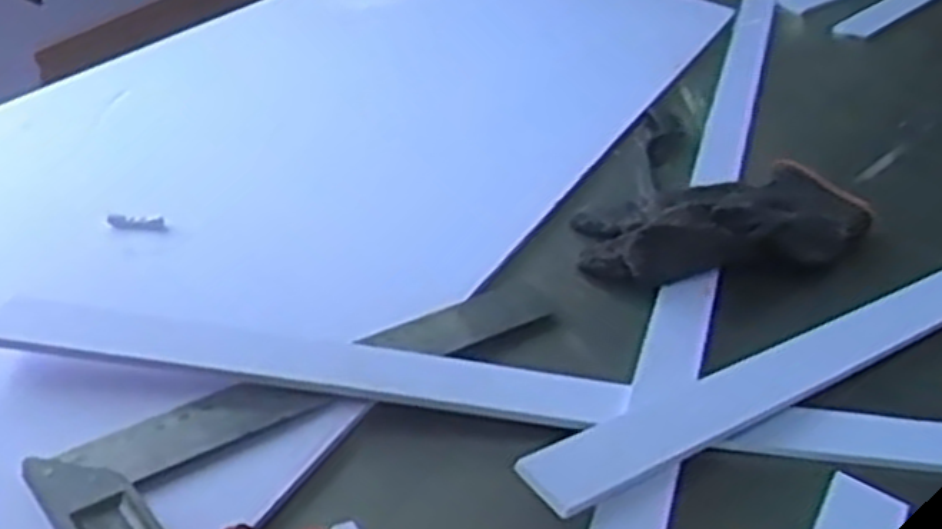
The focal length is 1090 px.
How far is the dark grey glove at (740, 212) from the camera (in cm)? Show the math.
Edge pixels: (638, 140), (871, 228)
Actual size ≈ 13.6 cm
Size in pixels = √((871 − 638)² + (228 − 140)²) = 249 px
Distance from the camera = focal length × actual size / size in pixels = 1090 × 13.6 / 249 = 59.5 cm
